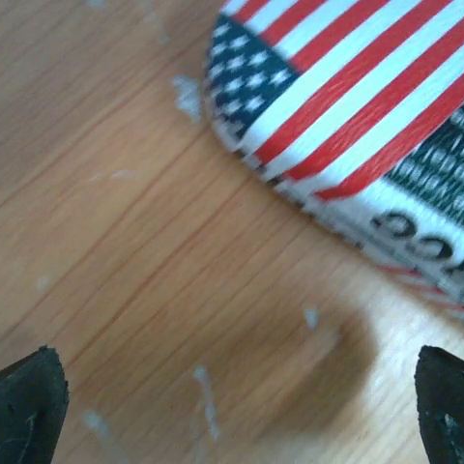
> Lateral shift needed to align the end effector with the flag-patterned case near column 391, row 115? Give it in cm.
Maybe 3 centimetres to the right.
